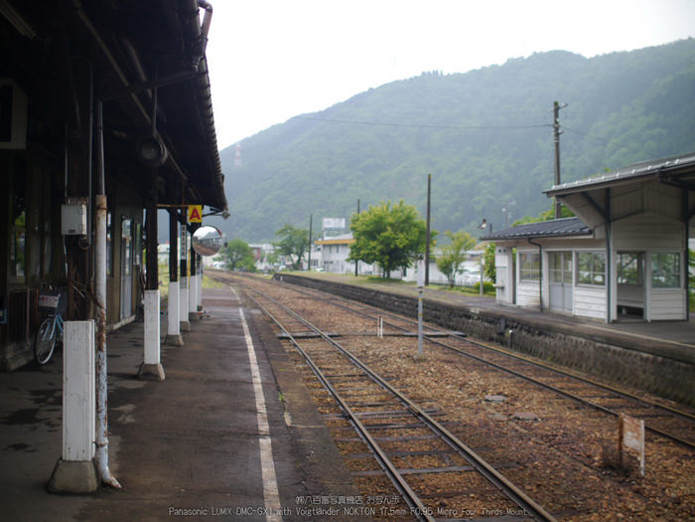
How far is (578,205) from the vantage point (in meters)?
13.1

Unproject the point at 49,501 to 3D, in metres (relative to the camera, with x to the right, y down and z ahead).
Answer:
(-2.08, 1.68, 3.43)

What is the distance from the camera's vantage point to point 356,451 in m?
5.26

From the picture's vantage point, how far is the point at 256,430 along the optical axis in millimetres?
5426

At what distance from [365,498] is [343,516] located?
42 cm

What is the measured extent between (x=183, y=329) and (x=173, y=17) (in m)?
9.62

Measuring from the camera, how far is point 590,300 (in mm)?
13602

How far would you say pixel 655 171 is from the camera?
33.2 feet

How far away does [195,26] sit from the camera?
3.92m

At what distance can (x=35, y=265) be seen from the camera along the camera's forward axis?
7371mm

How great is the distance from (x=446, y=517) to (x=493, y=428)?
2.40 m

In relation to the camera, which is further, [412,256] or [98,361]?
[412,256]

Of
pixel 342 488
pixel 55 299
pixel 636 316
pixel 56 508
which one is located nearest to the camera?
pixel 56 508

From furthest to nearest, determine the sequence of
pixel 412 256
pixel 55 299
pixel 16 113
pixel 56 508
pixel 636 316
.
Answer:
pixel 412 256 > pixel 636 316 > pixel 55 299 > pixel 16 113 > pixel 56 508

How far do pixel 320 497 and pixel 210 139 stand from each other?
5.38m

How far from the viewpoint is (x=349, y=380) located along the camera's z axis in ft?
27.8

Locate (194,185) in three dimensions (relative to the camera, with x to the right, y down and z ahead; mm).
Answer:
(-4028, -1981, 12898)

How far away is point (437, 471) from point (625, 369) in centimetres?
576

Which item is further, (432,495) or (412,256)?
(412,256)

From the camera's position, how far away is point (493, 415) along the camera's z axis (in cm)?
659

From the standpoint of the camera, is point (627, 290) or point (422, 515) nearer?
point (422, 515)

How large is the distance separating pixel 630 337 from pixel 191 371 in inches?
327

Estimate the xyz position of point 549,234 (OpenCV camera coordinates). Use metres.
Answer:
(6.10, -0.81, 14.82)
